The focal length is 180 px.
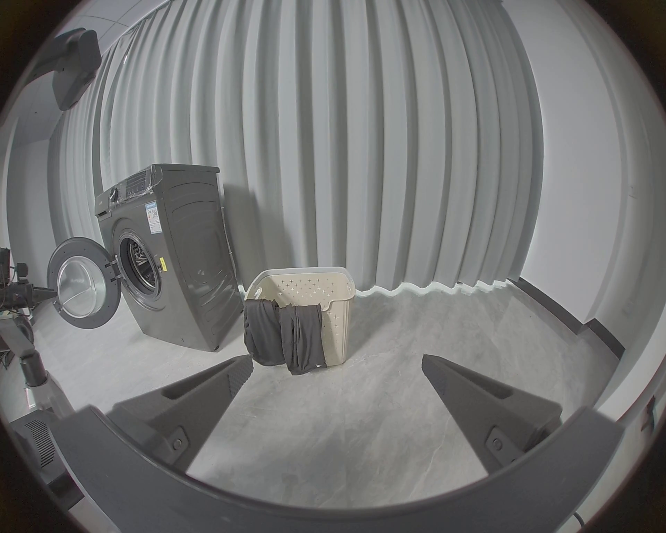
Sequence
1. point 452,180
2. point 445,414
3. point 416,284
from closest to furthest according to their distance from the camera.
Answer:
point 445,414
point 452,180
point 416,284

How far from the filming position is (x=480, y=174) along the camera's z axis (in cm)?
86.2

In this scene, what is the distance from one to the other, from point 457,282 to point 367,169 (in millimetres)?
1086

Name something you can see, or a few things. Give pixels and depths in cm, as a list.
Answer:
- dark grey garment [284, 333]: 54.3 cm
- grey washing machine [174, 250]: 52.6 cm
- cream laundry basket [313, 287]: 80.7 cm

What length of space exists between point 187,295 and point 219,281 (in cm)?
22.6

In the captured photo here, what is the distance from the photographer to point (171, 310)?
0.62m

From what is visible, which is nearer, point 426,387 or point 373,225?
point 426,387

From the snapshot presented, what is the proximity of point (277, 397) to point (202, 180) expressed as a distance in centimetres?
95.8

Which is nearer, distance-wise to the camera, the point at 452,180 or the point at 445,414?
the point at 445,414

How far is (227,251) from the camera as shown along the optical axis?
898 mm

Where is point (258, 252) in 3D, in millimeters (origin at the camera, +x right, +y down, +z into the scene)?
(-495, -87, 1136)

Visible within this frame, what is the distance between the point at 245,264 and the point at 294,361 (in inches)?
30.80

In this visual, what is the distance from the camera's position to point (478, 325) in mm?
849

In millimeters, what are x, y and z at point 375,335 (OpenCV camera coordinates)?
(211, 351, 868)

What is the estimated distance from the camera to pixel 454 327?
862mm

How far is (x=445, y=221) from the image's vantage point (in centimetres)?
104.0

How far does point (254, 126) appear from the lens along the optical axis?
77.7 centimetres

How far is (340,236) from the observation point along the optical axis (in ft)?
3.54
